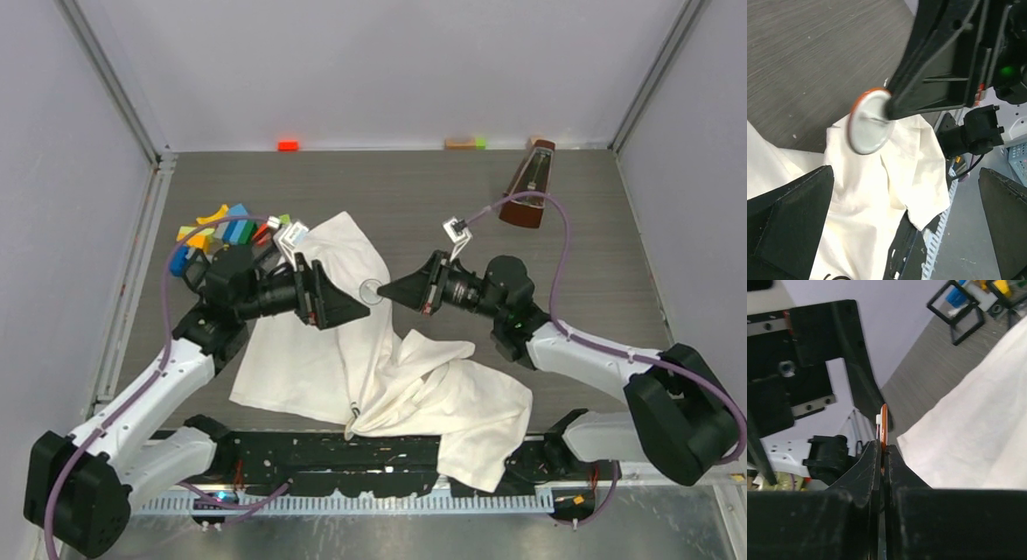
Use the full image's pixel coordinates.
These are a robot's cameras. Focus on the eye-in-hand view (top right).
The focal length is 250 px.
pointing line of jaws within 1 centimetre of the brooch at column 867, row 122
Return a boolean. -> false
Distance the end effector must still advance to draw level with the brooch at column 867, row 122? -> around 2.6 centimetres
